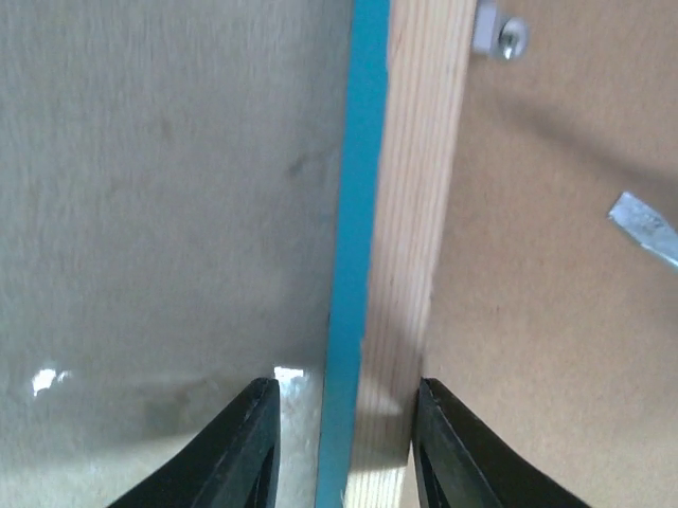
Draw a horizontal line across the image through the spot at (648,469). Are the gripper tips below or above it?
above
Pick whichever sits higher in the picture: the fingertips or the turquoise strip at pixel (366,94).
the turquoise strip at pixel (366,94)
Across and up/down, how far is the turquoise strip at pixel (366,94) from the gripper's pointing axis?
right by 0.3 cm and up by 6.6 cm
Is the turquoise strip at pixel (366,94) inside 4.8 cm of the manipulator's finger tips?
no
